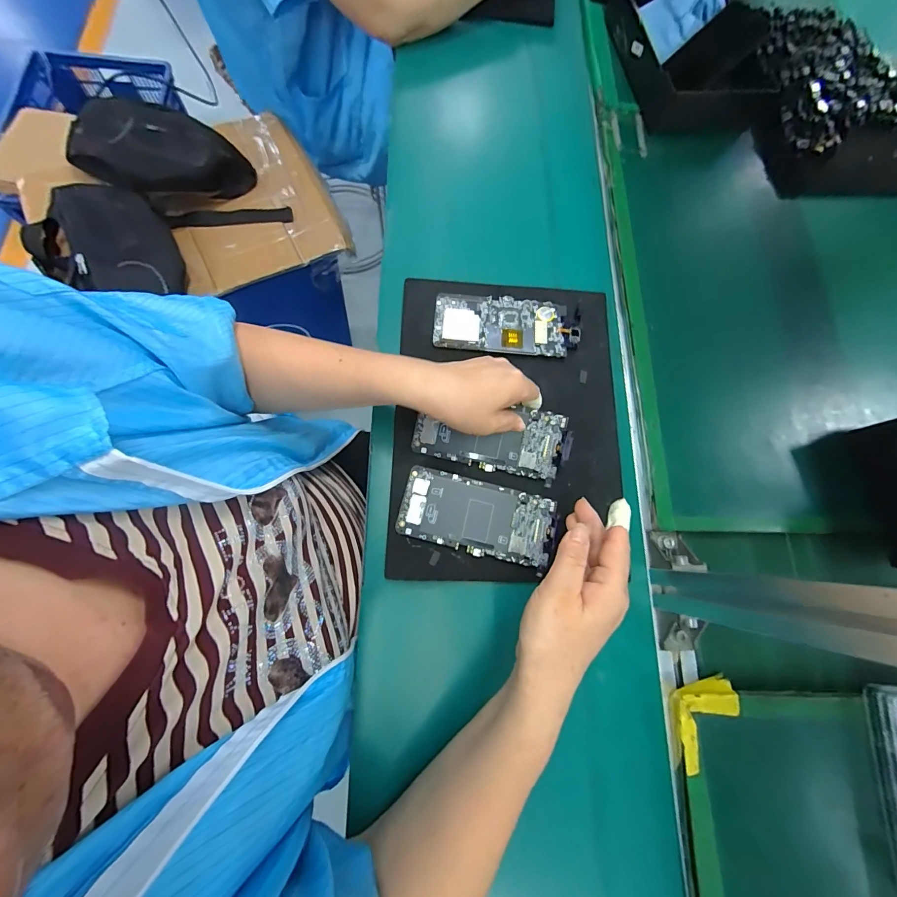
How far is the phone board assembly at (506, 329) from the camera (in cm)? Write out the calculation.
Opposite edges: (434, 320), (581, 330)
Actual size ≈ 18.0 cm
Size in the image = sqrt((581 - 434)^2 + (330 - 320)^2) = 147 px
Focal length ≈ 380 px
Distance from the camera = focal length * actual size / size in the image = 380 * 18.0 / 147 = 46.5 cm
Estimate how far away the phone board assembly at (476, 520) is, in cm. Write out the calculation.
Opposite edges: (401, 499), (554, 541)
Actual size ≈ 16.5 cm
Size in the image = sqrt((554 - 401)^2 + (541 - 499)^2) = 159 px
Distance from the camera = focal length * actual size / size in the image = 380 * 16.5 / 159 = 39.4 cm
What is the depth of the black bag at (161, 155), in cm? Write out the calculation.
Opposite edges: (70, 128), (256, 181)
Actual size ≈ 32.8 cm
Size in the image = sqrt((256 - 70)^2 + (181 - 128)^2) = 193 px
Distance from the camera = focal length * actual size / size in the image = 380 * 32.8 / 193 = 64.6 cm
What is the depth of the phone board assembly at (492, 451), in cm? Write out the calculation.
Opposite edges: (416, 419), (569, 454)
Actual size ≈ 16.7 cm
Size in the image = sqrt((569 - 416)^2 + (454 - 419)^2) = 157 px
Distance from the camera = focal length * actual size / size in the image = 380 * 16.7 / 157 = 40.4 cm
